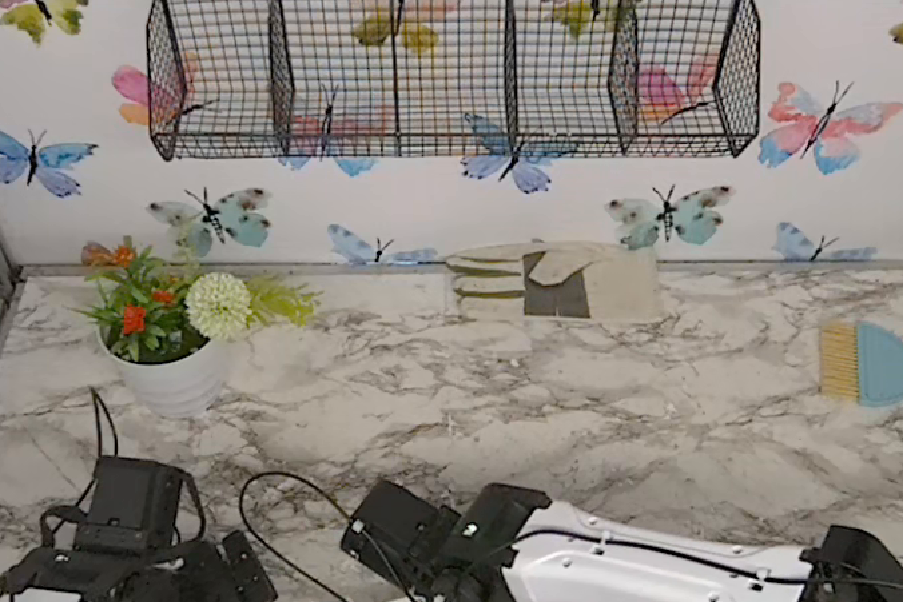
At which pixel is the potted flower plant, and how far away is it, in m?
(163, 327), 0.980 m
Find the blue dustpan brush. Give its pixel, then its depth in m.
(866, 365), 1.138 m
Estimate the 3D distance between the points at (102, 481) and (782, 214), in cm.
87.8
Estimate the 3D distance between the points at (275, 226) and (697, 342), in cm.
52.4
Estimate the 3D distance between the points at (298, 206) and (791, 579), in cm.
82.4
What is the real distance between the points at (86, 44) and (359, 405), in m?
0.470
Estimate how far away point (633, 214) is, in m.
1.225
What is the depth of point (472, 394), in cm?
112.3
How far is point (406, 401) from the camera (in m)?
1.118
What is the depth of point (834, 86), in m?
1.088
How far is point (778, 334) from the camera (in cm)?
117.5
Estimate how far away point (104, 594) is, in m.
0.604
